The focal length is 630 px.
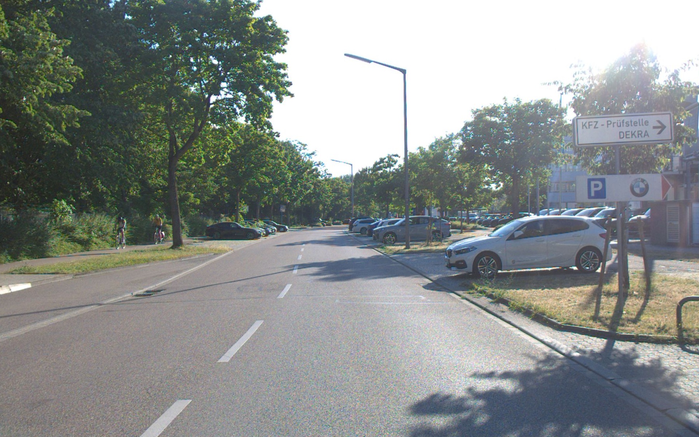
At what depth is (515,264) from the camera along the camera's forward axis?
16128mm

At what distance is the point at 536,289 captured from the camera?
12954mm

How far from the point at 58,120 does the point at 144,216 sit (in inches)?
1208

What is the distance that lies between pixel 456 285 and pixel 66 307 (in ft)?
28.4

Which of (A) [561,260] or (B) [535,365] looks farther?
(A) [561,260]

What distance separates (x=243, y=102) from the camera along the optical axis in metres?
32.1

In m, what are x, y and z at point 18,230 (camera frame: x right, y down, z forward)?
(-13.26, 0.45, 25.21)

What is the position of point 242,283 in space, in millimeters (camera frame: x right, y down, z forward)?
(-2906, 1679, 17076)

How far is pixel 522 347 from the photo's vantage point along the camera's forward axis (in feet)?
25.5

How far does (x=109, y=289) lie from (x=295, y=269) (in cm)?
612

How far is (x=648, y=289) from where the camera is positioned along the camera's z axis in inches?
461

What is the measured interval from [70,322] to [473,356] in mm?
7289

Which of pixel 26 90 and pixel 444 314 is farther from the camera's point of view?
pixel 26 90

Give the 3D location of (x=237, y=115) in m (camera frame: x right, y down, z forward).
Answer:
(-5.55, -4.84, 30.99)

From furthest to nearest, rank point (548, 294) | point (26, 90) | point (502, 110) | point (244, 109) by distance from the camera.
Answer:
1. point (502, 110)
2. point (244, 109)
3. point (26, 90)
4. point (548, 294)

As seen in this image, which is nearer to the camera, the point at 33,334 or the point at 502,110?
the point at 33,334

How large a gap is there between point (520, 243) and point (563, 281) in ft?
6.12

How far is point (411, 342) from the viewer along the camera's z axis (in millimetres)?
8164

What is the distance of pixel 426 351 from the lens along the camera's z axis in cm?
746

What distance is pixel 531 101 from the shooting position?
36769 millimetres

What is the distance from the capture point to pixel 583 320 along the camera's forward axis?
9096mm

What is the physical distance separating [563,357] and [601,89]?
19.5 ft

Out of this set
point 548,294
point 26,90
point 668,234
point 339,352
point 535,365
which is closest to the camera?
point 535,365
